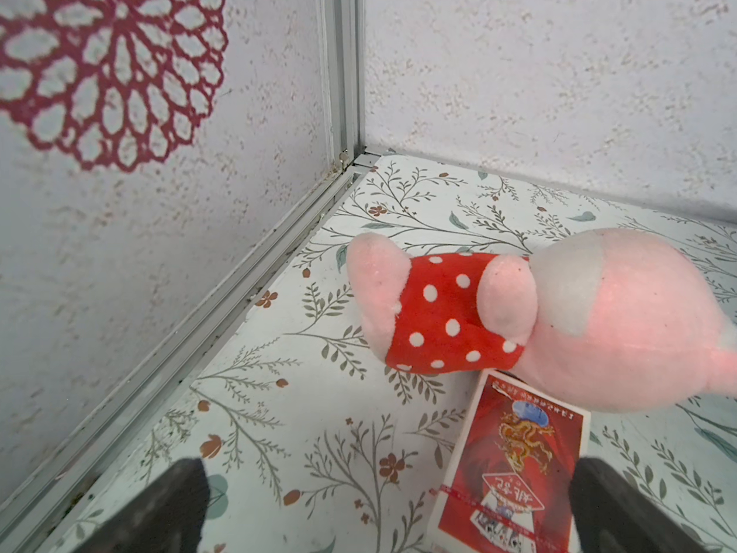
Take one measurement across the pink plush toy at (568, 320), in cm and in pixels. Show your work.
Real span ~ 16.8 cm
Endpoints: (362, 324), (728, 318)
Span in the image = sqrt((728 - 362)**2 + (324 - 318)**2) = 366 px
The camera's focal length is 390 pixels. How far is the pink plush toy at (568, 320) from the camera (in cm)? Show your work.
Depth = focal length * real span / span in the image = 390 * 16.8 / 366 = 17.9 cm
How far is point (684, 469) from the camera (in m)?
0.204
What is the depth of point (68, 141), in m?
0.217
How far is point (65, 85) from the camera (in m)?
0.209
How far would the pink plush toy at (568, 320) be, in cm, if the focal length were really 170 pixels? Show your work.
Depth = focal length * real span / span in the image = 170 * 16.8 / 366 = 7.8 cm
